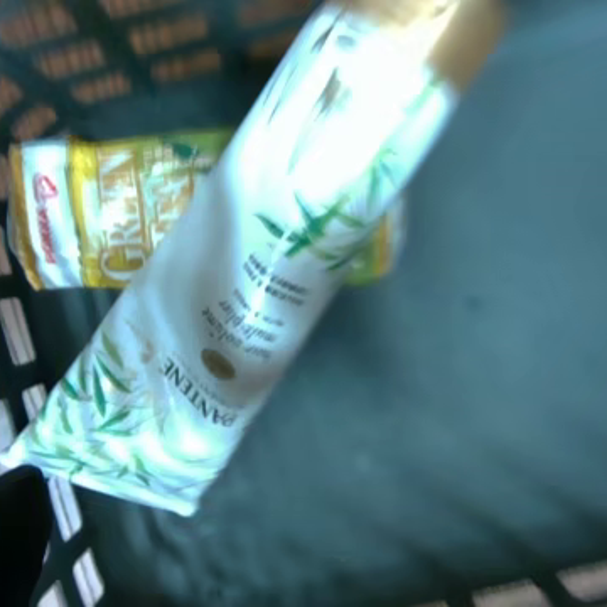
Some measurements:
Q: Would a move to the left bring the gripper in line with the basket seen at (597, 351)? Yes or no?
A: No.
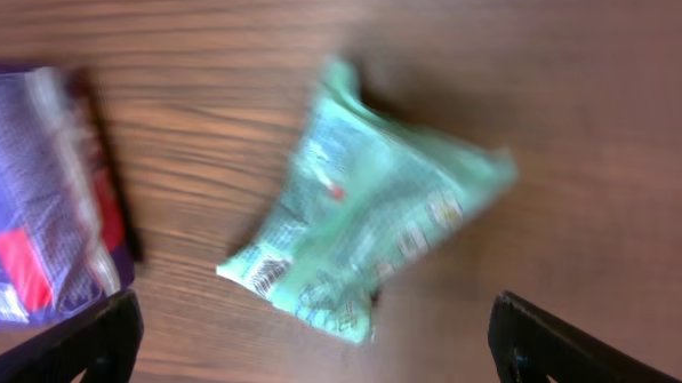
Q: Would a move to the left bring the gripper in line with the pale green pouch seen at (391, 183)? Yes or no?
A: No.
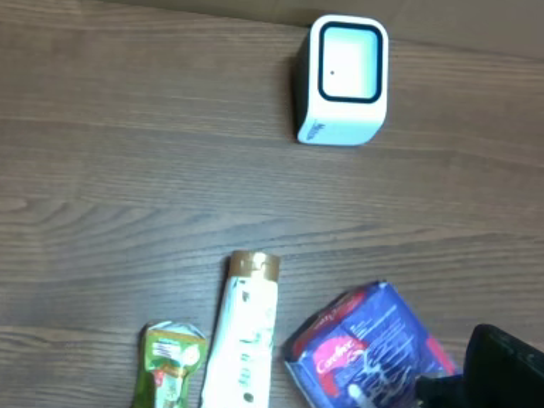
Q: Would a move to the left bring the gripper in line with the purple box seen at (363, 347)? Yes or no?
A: No.
